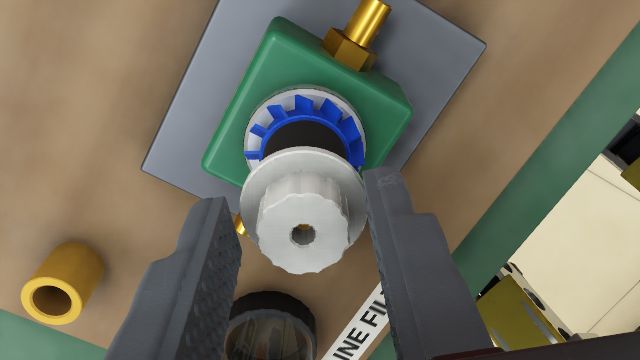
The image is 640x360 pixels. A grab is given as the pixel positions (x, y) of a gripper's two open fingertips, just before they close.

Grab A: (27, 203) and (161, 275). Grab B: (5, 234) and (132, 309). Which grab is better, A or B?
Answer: B

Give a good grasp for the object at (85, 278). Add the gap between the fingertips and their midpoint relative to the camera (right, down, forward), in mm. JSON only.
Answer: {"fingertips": [[26, 247], [115, 295]], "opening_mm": 52, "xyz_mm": [-135, 50, 285]}

